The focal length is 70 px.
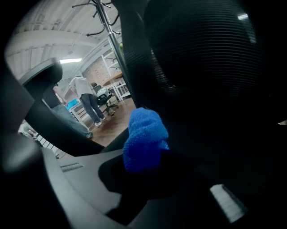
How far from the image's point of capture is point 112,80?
650mm

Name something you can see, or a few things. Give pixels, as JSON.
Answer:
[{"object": "cloth", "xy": [144, 139]}, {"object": "dark backrest", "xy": [202, 67]}]

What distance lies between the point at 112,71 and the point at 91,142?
2954 millimetres

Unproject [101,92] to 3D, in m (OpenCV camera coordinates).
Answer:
(-1.176, -0.590, 1.662)

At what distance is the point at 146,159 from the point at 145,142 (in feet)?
0.067

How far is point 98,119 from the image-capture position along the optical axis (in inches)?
59.37

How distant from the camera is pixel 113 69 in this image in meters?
2.235

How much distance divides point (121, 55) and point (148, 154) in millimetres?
468

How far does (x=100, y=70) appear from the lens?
8.624 ft

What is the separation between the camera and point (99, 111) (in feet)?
4.967

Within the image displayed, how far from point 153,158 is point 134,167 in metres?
0.023

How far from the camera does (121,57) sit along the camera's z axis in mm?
310

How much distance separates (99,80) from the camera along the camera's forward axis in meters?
2.897

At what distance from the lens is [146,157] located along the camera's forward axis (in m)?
0.063

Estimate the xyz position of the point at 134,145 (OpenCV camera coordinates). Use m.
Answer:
(-0.010, 0.031, 0.061)
